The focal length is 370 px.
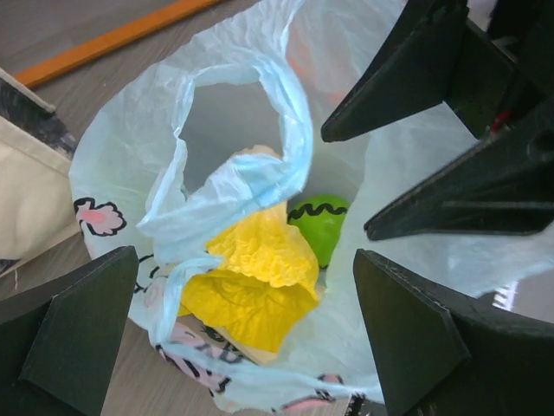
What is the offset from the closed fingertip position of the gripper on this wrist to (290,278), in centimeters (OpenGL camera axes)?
(2.3, -3.4, -13.0)

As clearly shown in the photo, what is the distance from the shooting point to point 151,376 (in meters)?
0.370

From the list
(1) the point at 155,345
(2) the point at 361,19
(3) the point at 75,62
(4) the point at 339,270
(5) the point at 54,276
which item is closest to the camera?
(1) the point at 155,345

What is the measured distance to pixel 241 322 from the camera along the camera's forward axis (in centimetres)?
33.1

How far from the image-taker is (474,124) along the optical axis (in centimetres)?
21.0

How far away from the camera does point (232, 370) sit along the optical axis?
0.191 meters

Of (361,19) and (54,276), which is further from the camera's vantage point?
(54,276)

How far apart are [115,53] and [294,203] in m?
0.313

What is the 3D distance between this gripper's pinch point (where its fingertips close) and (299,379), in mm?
84

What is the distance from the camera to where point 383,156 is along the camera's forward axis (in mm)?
312

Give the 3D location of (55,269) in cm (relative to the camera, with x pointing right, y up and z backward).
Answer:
(-23.9, -6.7, -38.6)

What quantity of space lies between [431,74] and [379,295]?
140 millimetres

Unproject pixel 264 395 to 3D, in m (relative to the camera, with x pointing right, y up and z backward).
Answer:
(-0.007, -0.095, -0.189)

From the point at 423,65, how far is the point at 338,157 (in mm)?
175

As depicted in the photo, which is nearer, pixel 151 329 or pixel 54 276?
pixel 151 329

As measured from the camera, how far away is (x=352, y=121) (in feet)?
0.707

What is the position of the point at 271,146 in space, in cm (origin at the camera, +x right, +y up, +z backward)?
(-0.7, 7.0, -42.8)

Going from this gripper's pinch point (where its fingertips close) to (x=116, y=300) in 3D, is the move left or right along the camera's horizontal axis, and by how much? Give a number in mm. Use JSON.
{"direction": "left", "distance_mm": 40}

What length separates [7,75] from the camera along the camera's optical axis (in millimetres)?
349

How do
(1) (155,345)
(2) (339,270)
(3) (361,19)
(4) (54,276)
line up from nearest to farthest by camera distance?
(1) (155,345), (3) (361,19), (2) (339,270), (4) (54,276)

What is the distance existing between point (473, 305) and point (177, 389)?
13.98 inches

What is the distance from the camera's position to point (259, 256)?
276 mm

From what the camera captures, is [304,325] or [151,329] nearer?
[151,329]

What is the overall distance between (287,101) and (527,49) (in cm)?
10.2

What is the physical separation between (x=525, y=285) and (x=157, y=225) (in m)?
0.489

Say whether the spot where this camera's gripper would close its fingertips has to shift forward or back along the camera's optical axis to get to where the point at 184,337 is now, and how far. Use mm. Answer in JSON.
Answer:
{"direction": "forward", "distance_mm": 54}

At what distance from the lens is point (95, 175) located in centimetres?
29.1
